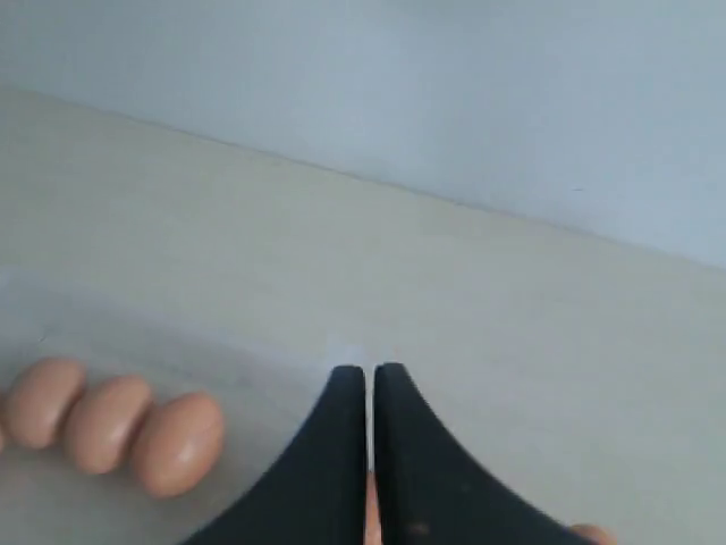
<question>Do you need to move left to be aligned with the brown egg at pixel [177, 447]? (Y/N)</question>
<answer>Y.</answer>
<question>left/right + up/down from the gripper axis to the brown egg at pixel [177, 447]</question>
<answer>Left by 0.094 m; down by 0.122 m.</answer>
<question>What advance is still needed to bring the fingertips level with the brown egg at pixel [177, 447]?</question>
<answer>Approx. 0.136 m.</answer>
